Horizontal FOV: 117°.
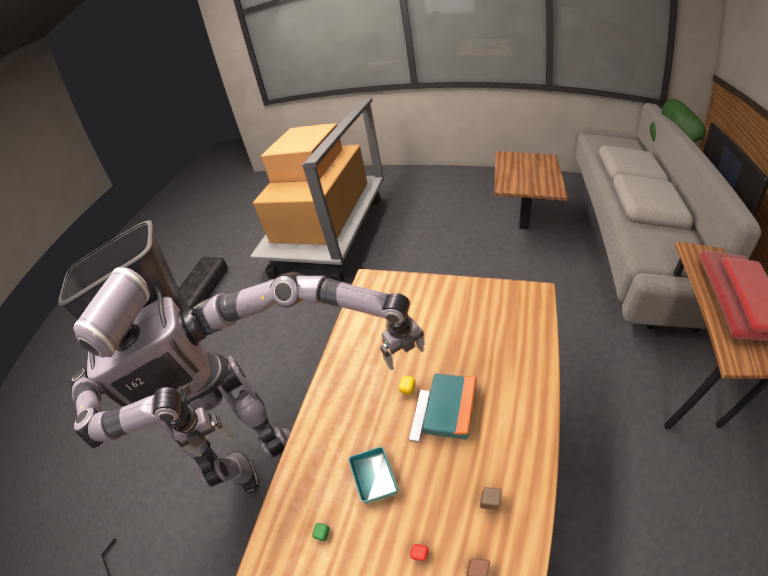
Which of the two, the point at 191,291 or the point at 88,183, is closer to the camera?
the point at 191,291

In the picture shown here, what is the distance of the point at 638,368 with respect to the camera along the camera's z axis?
1822 mm

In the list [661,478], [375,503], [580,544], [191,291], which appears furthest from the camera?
[191,291]

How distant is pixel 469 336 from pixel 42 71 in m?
7.251

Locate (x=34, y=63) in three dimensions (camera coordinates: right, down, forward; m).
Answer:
(-5.589, -3.590, 3.318)

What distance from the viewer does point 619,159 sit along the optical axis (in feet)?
7.797

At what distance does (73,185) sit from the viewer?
185.78 inches

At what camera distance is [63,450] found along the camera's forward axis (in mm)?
1902

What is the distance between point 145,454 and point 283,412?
39.54 inches

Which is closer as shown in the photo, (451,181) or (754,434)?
(754,434)

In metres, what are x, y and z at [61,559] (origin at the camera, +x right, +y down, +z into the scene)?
(-2.087, 1.757, 1.307)

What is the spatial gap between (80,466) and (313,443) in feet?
7.124

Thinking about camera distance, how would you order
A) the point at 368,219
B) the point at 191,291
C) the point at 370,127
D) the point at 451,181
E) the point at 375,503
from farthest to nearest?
the point at 451,181 → the point at 368,219 → the point at 370,127 → the point at 191,291 → the point at 375,503

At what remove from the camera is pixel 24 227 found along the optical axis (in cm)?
389.9

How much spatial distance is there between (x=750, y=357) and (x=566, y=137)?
8.930 ft

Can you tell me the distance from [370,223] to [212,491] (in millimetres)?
2373

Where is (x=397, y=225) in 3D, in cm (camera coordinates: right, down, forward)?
(11.3, -52.1, 309.5)

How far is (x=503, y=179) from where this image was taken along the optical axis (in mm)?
2452

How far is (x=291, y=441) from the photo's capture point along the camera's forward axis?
1123 millimetres

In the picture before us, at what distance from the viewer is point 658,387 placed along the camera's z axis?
1.706 m

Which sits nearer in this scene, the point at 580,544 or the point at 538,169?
the point at 580,544

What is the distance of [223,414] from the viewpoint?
205.0 centimetres

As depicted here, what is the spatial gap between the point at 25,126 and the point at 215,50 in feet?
12.404
